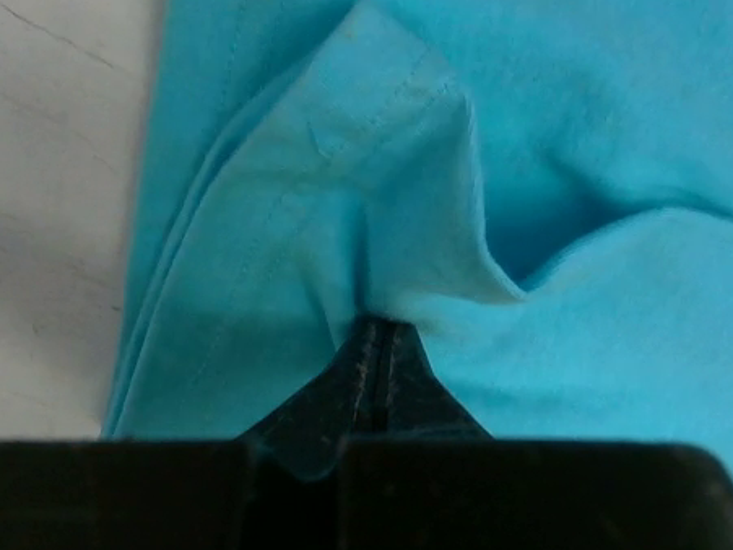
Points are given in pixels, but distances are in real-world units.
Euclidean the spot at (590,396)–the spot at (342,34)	11.4 cm
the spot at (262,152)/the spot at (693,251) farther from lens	The spot at (693,251)
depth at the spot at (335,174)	12.9 cm
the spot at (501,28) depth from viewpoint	12.4 cm
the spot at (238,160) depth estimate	12.4 cm
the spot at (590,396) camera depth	17.0 cm
